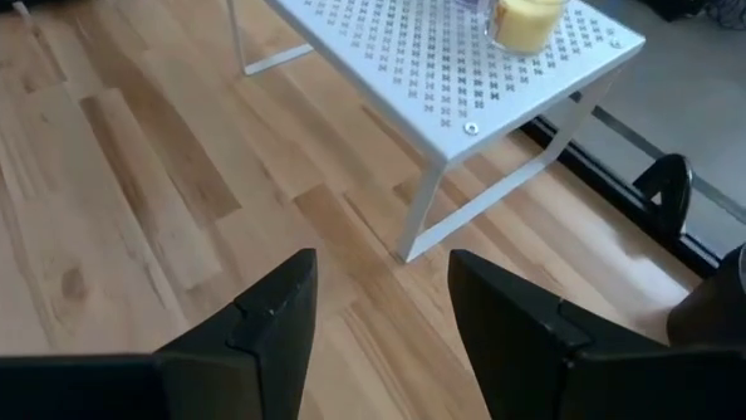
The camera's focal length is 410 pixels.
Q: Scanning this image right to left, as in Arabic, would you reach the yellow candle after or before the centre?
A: before
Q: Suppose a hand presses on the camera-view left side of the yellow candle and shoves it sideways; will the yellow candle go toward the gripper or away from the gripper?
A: away from the gripper
